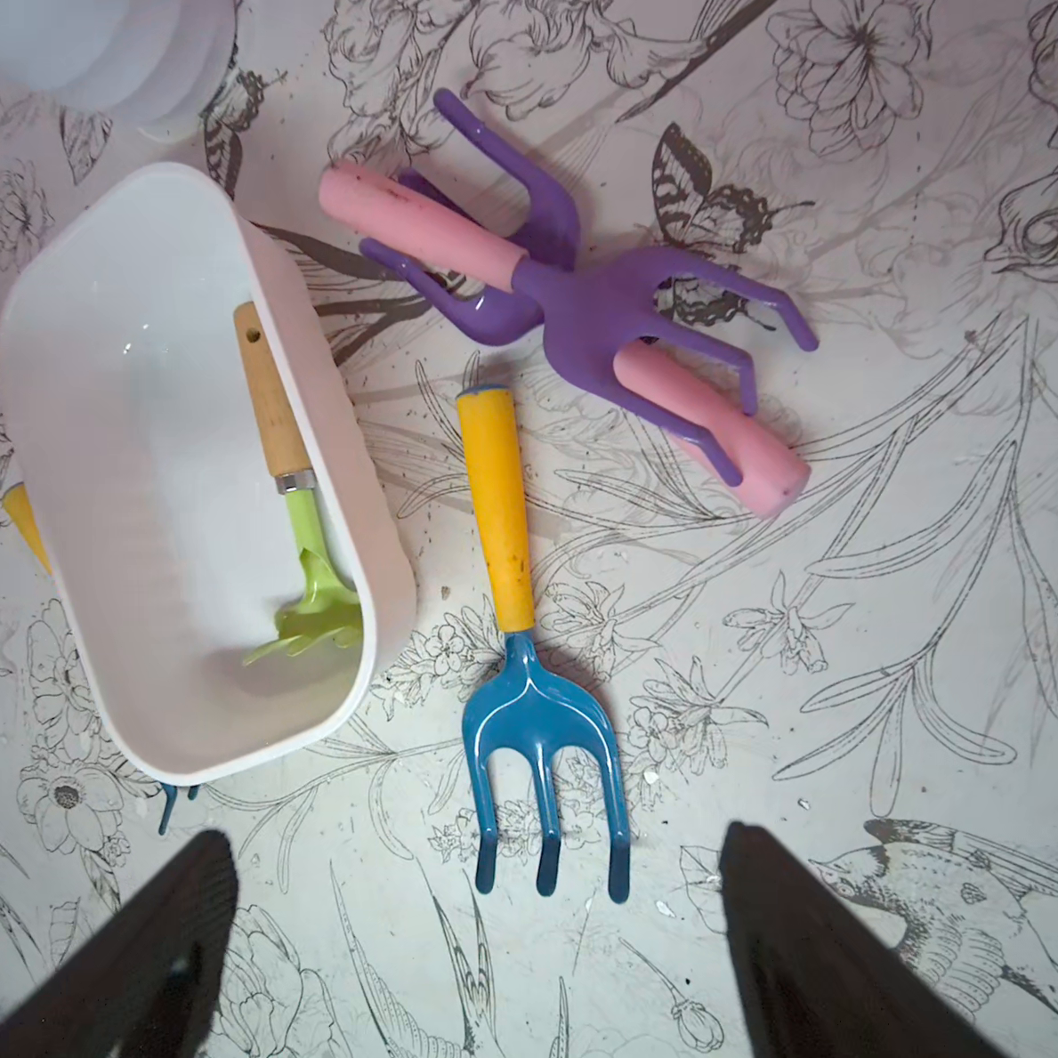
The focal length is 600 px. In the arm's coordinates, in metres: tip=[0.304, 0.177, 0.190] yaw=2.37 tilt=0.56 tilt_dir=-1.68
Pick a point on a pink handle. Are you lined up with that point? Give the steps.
Pink handle: pixel (389, 213)
Where the gripper would land: (628, 635)
Error right in the picture ~ -0.097 m
Error up in the picture ~ 0.169 m
Picture right, in the arm's axes = (cos(yaw), sin(yaw)) = (cos(2.37), sin(2.37)) = (-0.717, 0.697)
Picture up, in the arm's axes = (-sin(yaw), cos(yaw)) = (-0.697, -0.717)
Move = error right * picture right + error up * picture up = -0.097 * (-0.717, 0.697) + 0.169 * (-0.697, -0.717) = (-0.048, -0.189) m
Goal = tip + move = (0.304, 0.177) + (-0.048, -0.189) = (0.256, -0.012) m
Length of the move = sqrt((-0.048)**2 + (-0.189)**2) = 0.195 m
Lined up (within 0.02 m)? 0.195 >= 0.02, so no
